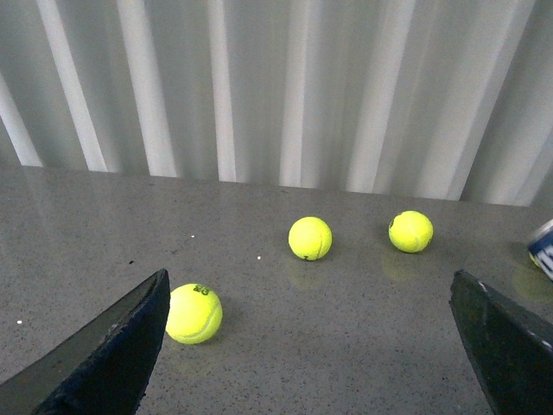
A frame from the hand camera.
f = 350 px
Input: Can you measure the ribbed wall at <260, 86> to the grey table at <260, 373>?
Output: 51 centimetres
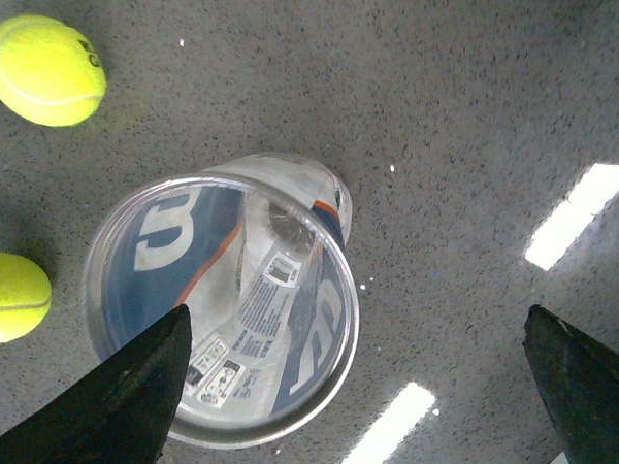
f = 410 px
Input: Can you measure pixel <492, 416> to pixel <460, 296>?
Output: 11 centimetres
